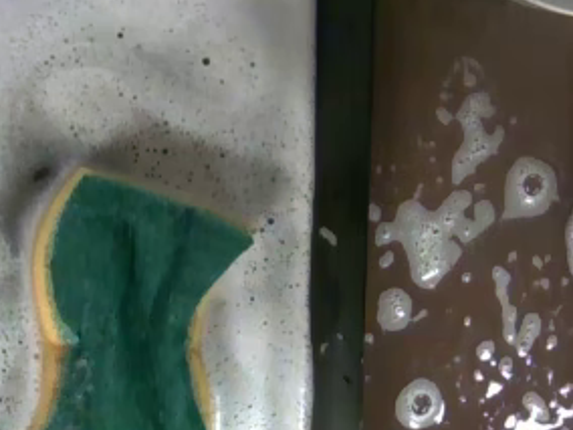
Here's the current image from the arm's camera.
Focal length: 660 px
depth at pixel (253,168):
250 mm
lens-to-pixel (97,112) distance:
230 mm
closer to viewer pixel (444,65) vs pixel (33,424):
Pixel (33,424)
